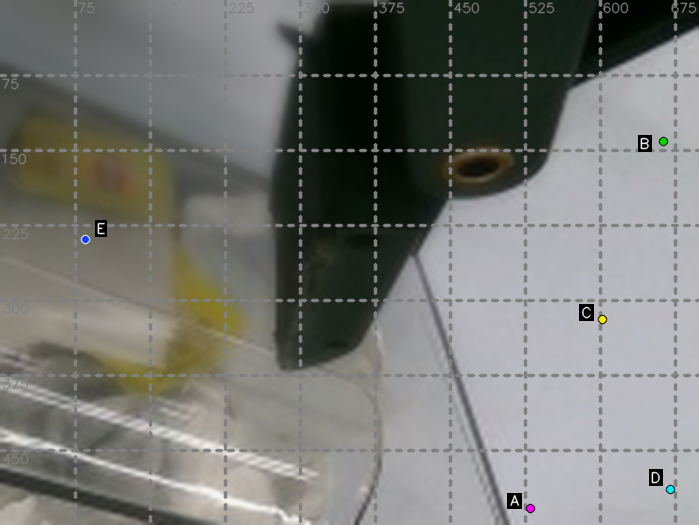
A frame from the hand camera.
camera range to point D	0.312 metres
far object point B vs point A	point A
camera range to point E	0.129 metres
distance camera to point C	0.249 metres
